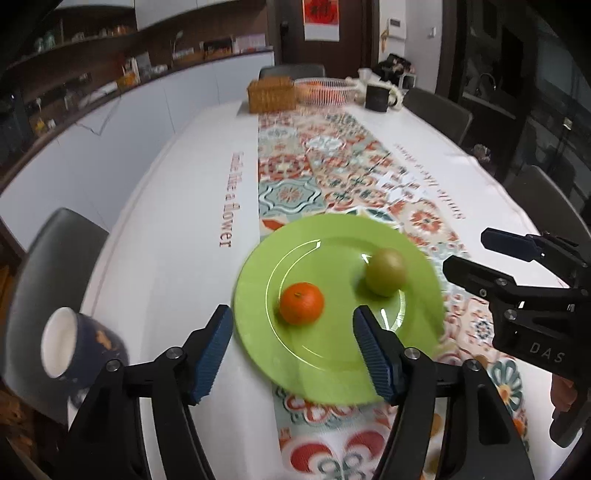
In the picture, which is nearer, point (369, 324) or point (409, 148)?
point (369, 324)

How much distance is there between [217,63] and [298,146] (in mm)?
1472

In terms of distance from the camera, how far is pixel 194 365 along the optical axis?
72 millimetres

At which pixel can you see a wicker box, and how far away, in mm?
(271,95), 612 mm

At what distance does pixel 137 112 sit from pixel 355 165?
136.9 cm

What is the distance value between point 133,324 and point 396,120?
33.66 inches

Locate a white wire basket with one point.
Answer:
(325,90)

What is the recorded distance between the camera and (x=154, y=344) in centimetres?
20.6

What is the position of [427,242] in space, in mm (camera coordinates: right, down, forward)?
(186, -12, 276)

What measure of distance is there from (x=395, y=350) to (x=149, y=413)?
9.51 inches

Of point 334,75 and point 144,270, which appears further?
point 334,75

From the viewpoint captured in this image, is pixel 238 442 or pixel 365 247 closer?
pixel 238 442

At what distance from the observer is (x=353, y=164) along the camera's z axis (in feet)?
1.33

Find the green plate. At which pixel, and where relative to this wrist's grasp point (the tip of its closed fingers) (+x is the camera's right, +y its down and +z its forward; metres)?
(259,355), offset (-0.029, 0.056, 0.053)

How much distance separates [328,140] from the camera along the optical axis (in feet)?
1.58

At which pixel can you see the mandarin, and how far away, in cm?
[301, 304], 19.5 cm

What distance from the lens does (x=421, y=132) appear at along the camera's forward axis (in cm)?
55.3

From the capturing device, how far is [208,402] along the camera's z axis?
0.17 meters

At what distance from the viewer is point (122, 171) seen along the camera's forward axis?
88.7 centimetres

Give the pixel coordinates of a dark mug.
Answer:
(79,347)

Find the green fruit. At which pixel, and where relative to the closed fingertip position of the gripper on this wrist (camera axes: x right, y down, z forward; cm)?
[385,273], offset (8.9, -1.4, 7.3)

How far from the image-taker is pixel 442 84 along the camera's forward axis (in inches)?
43.36

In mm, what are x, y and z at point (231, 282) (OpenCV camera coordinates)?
(-72, 36, 255)
